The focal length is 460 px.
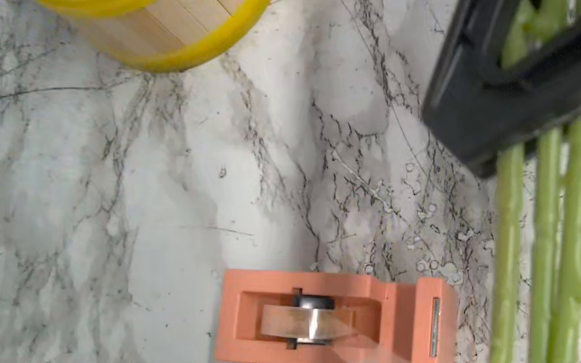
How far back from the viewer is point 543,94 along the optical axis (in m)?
0.070

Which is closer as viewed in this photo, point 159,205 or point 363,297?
point 363,297

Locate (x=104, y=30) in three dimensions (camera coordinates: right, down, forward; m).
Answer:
(-0.099, -0.078, 0.340)

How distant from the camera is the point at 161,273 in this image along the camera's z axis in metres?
0.326

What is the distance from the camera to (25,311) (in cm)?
36.1

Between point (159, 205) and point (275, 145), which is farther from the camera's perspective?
point (159, 205)

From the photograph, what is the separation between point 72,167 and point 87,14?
0.101 meters

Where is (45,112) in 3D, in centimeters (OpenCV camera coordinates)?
(-15.7, -3.8, 40.5)

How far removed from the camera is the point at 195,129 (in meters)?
0.349

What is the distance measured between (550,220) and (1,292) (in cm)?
38.2

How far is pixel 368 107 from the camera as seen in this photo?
0.299 m

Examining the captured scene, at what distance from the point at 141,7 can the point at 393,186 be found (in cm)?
16.9

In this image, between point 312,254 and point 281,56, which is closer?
point 312,254

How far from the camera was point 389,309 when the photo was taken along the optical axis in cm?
21.0

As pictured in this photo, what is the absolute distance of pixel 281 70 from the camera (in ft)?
1.098

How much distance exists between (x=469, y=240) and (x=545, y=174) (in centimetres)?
18.1

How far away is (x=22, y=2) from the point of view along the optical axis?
44.7 cm

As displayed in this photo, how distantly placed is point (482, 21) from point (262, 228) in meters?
0.234

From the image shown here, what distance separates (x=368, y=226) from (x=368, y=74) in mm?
94

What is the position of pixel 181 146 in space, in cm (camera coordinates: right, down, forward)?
(-6.4, -1.8, 34.9)

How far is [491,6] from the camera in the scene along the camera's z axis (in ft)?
0.273

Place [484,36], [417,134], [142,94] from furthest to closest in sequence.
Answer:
[142,94], [417,134], [484,36]

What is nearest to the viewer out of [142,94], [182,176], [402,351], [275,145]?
[402,351]
